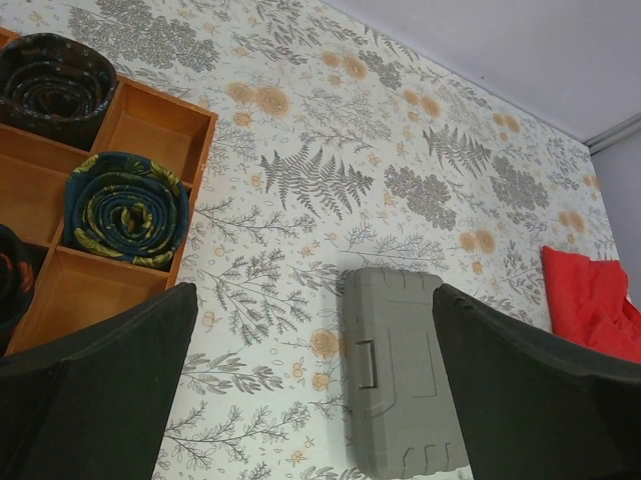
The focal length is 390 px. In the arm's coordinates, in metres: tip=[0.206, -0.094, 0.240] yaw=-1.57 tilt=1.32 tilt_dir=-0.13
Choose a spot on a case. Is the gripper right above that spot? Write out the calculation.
Case: at (406, 430)
Going straight down, the gripper lands at: (195, 360)
Gap right in the image ≈ 0.186 m
Gap up in the image ≈ -0.058 m
Image right, in the arm's axes = (cos(yaw), sin(yaw)) = (cos(-1.57), sin(-1.57)) = (0.001, -1.000)
Image up, in the arm's axes = (-sin(yaw), cos(yaw)) = (1.000, 0.001)
Move = gap right × image right + gap up × image up = 0.186 × (0.001, -1.000) + (-0.058) × (1.000, 0.001) = (-0.058, -0.186) m
Target = tip + move = (0.206, -0.094) + (-0.058, -0.186) = (0.148, -0.280) m
Distance to move = √((-0.058)² + (-0.186)²) = 0.195 m
Lined up (within 0.02 m)? 0.195 ≥ 0.02, so no
